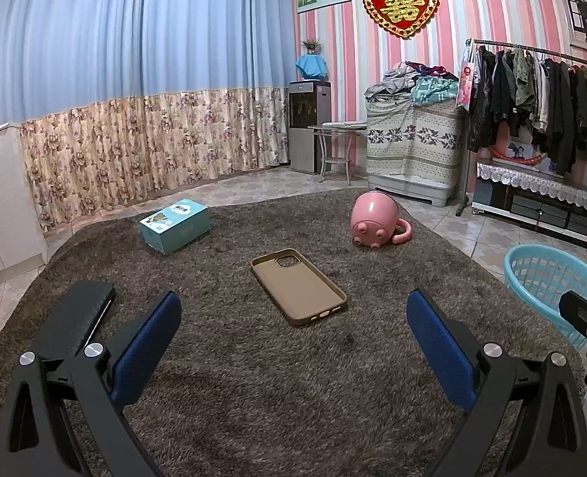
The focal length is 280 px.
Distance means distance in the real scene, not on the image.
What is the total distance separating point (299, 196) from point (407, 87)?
1.797 meters

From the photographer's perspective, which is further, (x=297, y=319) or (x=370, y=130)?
(x=370, y=130)

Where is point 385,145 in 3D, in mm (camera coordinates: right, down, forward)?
(752, -743, 2075)

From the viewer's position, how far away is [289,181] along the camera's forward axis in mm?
2667

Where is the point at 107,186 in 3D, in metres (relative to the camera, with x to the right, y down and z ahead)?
(-1.585, -0.411, 1.933)

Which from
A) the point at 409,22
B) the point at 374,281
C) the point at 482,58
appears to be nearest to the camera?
the point at 374,281

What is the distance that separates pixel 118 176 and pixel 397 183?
2.371 meters

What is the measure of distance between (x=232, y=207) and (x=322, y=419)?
17.98 inches

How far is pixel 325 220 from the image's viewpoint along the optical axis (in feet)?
1.692

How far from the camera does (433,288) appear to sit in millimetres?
324

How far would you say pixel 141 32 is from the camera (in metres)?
1.620

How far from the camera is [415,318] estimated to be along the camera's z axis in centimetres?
9.9

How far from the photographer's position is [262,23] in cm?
233.8

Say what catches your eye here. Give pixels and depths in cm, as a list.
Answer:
- pink mug [375, 221]: 41.0 cm
- teal box [175, 225]: 42.1 cm
- black case [73, 320]: 25.3 cm
- tan phone case [298, 286]: 35.1 cm
- brown rug [292, 400]: 20.5 cm

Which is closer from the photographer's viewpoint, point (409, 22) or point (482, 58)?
point (482, 58)

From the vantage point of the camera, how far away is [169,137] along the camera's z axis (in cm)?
223.8

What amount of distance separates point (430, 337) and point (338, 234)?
392 mm

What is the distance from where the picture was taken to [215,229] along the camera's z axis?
1.616 ft
